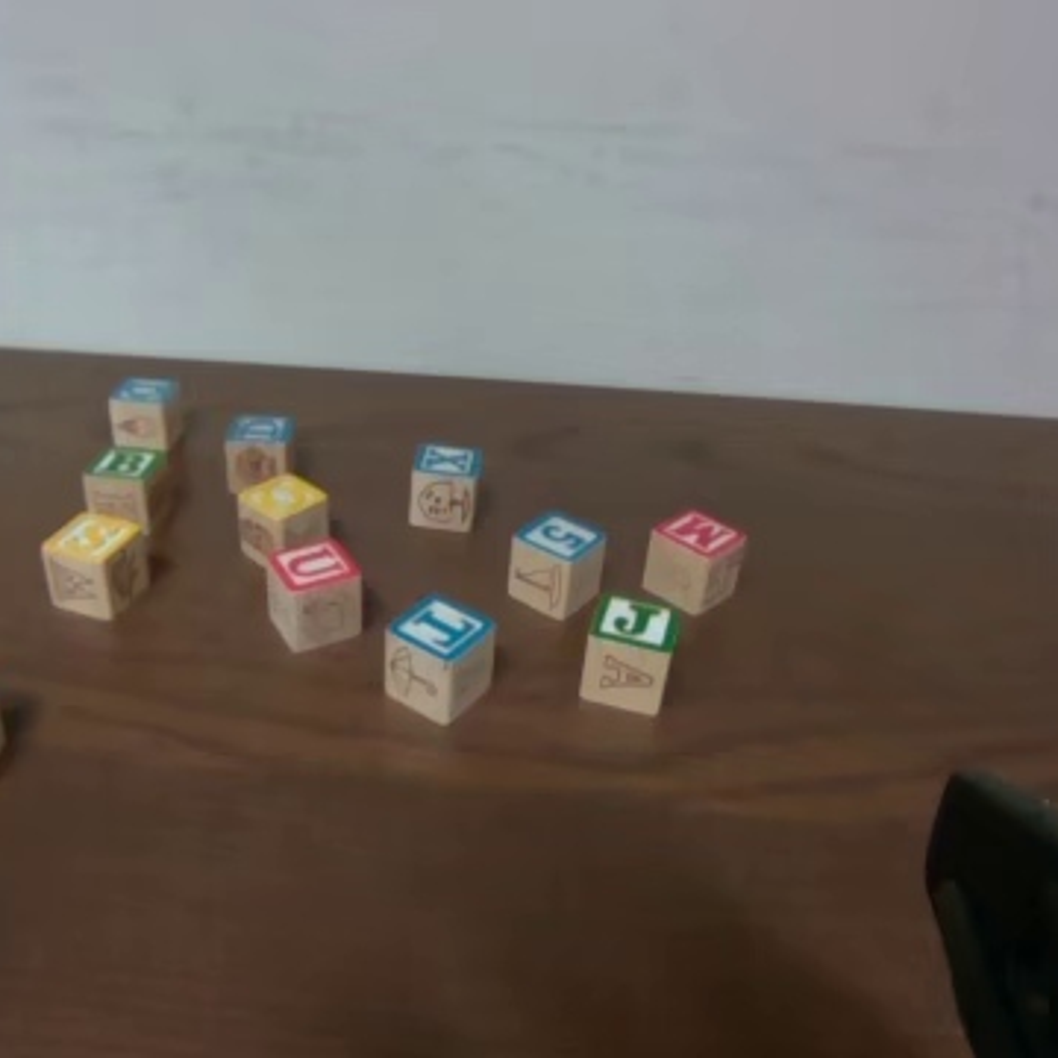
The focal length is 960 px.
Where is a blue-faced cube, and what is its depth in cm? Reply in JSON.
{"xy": [448, 468], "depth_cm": 45.0}
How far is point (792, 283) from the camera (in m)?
0.575
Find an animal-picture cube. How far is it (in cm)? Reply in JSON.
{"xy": [695, 545], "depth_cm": 40.1}
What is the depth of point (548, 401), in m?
0.597
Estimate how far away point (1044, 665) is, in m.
0.387
